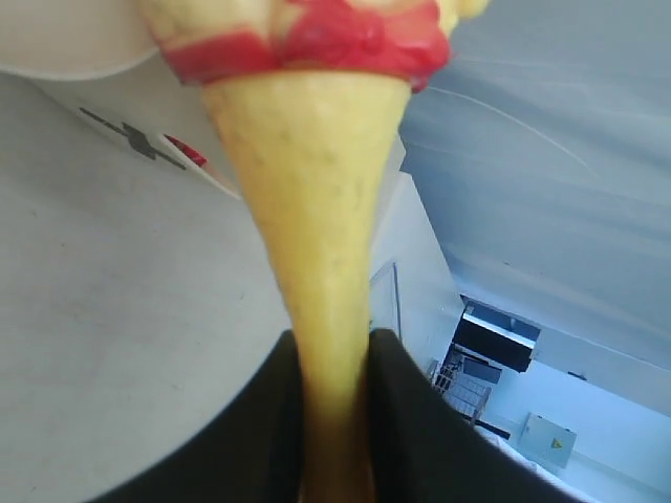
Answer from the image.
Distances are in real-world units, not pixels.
distance between pixel <517, 435> and pixel <150, 328> - 3775 mm
depth at pixel <534, 394> - 3574 mm
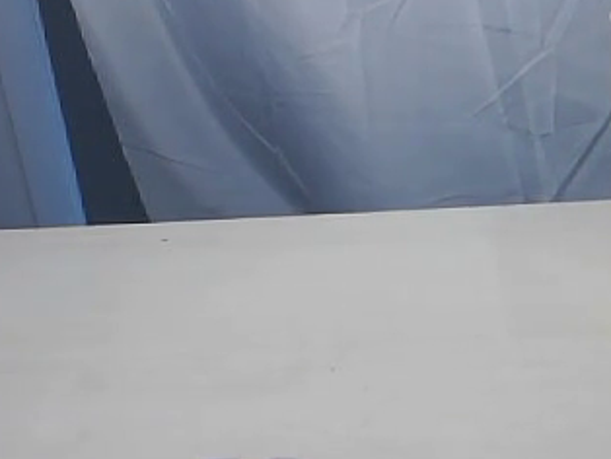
distance between pixel <425, 234> and pixel <160, 405> - 247 mm
depth at pixel <411, 403> - 486 mm
